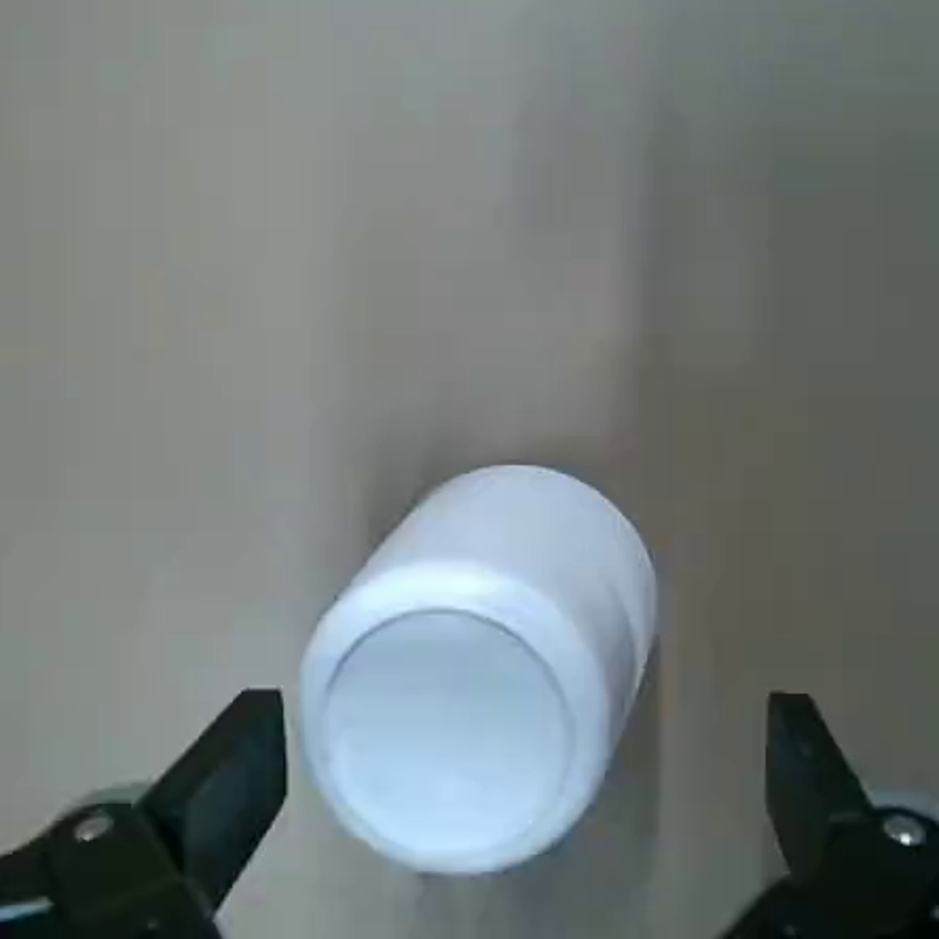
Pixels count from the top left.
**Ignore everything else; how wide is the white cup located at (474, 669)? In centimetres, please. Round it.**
6 cm

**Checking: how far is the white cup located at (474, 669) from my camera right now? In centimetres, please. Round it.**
13 cm

